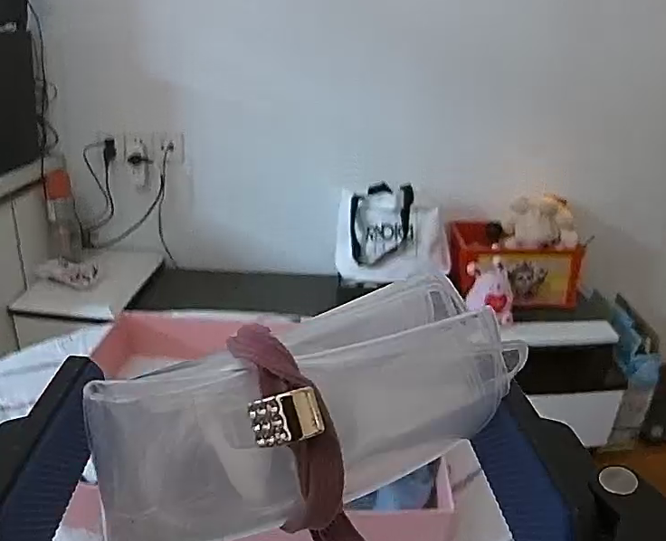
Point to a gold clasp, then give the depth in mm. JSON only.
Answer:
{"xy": [287, 416], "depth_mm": 95}

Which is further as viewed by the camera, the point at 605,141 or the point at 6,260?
the point at 605,141

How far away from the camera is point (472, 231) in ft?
5.122

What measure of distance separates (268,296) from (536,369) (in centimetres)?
73.6

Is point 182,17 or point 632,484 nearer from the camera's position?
point 632,484

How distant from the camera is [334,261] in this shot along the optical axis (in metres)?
1.643

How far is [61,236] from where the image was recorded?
1.494 meters

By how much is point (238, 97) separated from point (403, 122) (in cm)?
46.3

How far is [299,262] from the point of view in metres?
1.649

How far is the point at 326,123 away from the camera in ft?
4.937

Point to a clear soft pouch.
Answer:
(196, 452)

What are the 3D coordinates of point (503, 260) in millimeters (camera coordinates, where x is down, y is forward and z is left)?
(-22, 1407, -444)

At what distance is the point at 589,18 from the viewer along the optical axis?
4.579 ft

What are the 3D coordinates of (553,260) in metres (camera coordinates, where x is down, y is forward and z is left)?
(-0.019, 1.416, -0.591)

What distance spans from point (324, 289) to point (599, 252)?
89.2 centimetres

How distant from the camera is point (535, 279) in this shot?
143.1cm

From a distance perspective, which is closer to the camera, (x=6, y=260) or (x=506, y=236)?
(x=6, y=260)

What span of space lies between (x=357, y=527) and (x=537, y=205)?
51.49 inches

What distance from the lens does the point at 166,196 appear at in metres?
1.574
